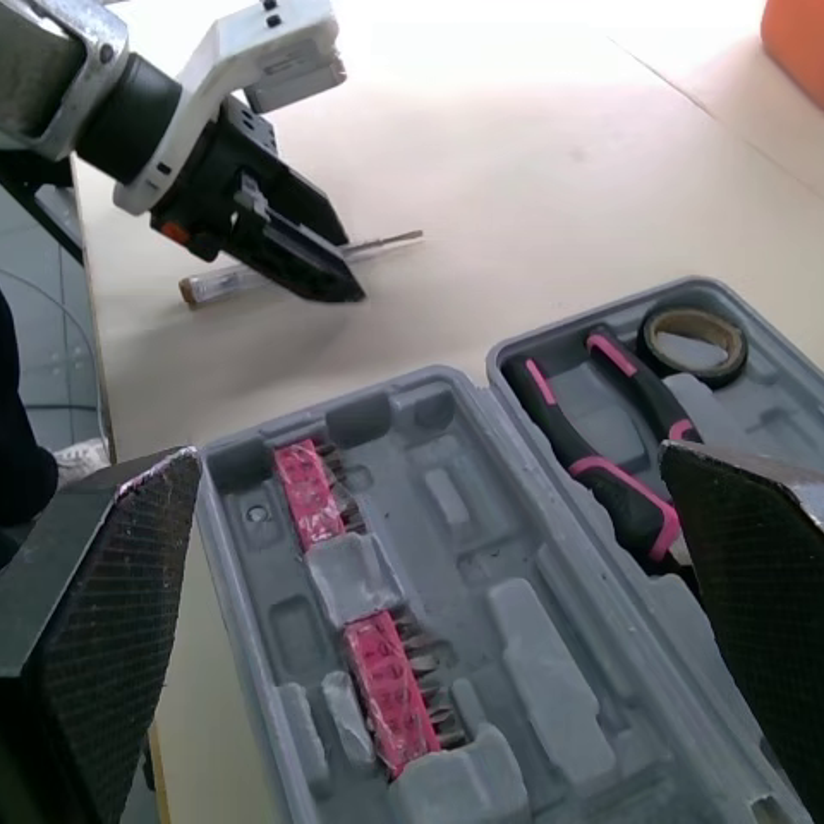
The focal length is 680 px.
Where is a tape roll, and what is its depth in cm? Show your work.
Pixel: (682, 321)
Opposite edges: (640, 332), (745, 357)
Apparent size = √((745 − 640)² + (357 − 332)²) = 108 px
True size ≈ 4.4 cm
Distance from the camera = focal length × true size / apparent size = 680 × 4.4 / 108 = 27.7 cm
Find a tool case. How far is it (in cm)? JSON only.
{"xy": [582, 677], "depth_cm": 21.4}
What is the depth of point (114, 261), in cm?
38.4
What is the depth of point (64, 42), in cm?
24.6
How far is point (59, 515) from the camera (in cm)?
7.0
